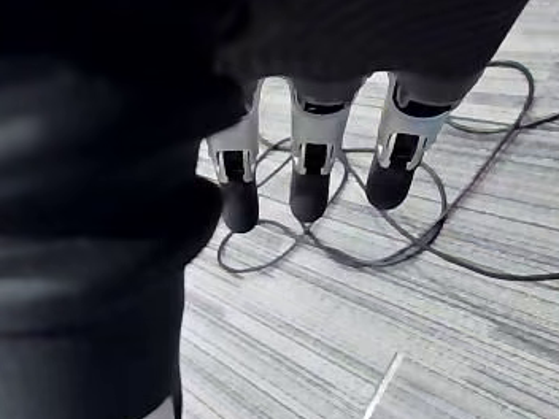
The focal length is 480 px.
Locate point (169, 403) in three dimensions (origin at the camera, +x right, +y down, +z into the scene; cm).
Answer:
(-1.6, 2.8, 6.7)

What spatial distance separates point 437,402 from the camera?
0.53 m

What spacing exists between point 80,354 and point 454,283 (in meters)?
0.58

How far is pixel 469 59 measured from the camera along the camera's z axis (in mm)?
91

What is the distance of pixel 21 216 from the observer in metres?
0.05

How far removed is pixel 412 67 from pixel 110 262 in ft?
0.21

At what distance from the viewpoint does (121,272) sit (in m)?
0.05

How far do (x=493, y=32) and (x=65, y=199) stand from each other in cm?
7.5

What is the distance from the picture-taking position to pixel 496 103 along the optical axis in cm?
65.4

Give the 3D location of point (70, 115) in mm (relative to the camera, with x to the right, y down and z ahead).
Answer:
(-19, -8, 44)

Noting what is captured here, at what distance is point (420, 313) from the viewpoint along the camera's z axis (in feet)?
1.93

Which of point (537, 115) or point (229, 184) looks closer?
point (229, 184)

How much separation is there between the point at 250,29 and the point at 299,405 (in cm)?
62.7

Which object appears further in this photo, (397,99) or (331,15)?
(397,99)

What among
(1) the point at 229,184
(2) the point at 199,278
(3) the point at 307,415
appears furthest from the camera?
(2) the point at 199,278

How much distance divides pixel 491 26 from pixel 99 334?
7.7 centimetres

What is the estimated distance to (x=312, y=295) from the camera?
2.242 feet

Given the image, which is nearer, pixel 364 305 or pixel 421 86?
pixel 421 86

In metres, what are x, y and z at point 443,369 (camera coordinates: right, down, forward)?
(0.190, 0.185, 0.544)

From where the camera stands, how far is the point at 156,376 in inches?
2.43

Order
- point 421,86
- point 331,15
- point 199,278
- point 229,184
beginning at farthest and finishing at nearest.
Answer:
point 199,278
point 229,184
point 421,86
point 331,15

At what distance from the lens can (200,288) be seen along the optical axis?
0.81 m

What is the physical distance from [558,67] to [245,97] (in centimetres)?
68.8
